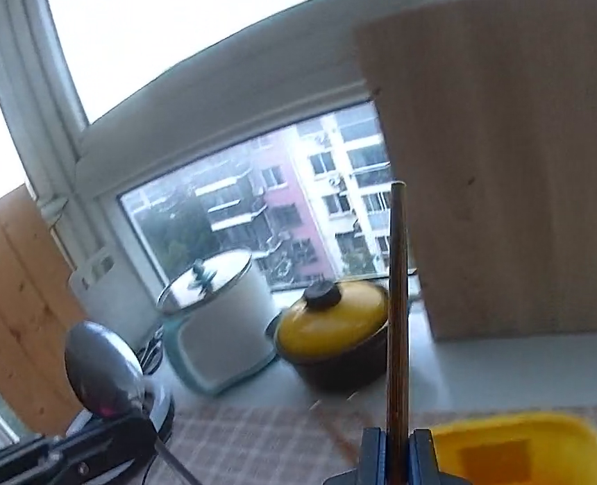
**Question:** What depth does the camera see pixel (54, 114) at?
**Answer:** 738 millimetres

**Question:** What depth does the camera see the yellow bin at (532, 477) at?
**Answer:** 238 millimetres

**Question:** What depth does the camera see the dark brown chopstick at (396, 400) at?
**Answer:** 111 millimetres

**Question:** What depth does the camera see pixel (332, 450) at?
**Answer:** 437 millimetres

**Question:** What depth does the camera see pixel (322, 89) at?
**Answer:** 521 millimetres

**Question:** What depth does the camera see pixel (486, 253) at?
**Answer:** 465 millimetres

